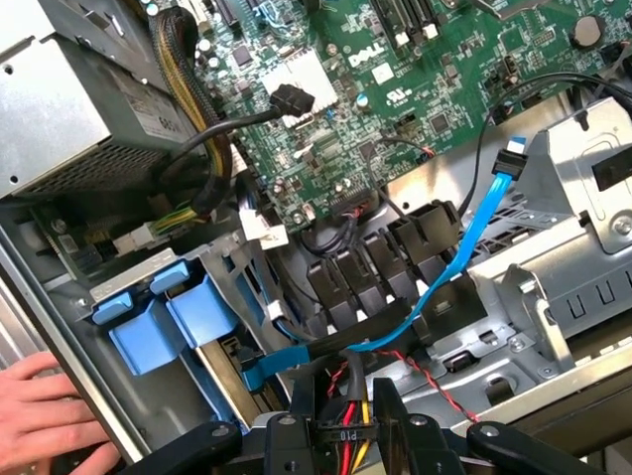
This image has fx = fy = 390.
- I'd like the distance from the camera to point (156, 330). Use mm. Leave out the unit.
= 182
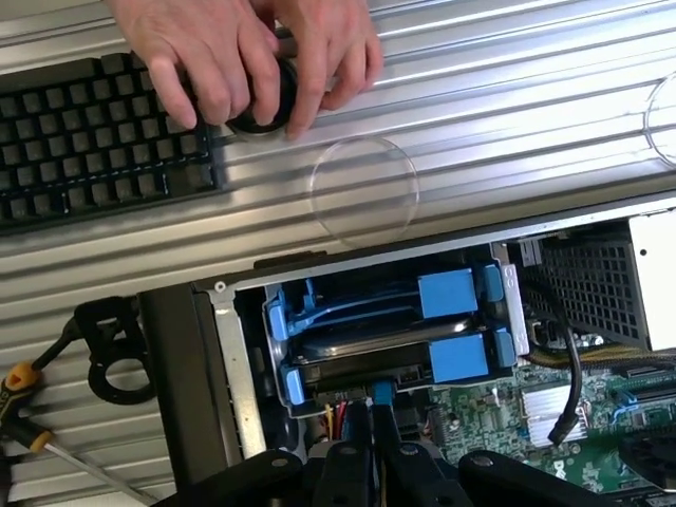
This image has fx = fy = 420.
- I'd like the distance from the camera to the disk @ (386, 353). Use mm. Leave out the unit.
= 212
